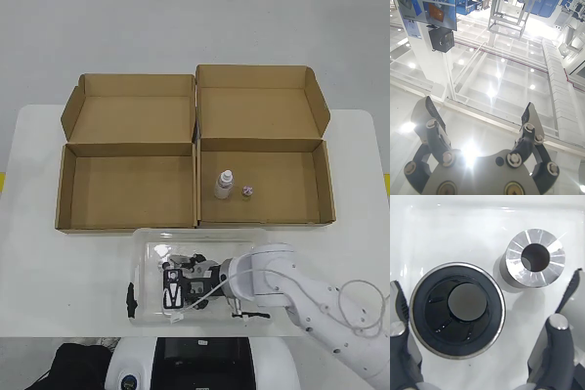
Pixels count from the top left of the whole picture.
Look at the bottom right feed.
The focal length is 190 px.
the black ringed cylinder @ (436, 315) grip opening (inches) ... 2.0
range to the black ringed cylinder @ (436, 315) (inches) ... 4.2
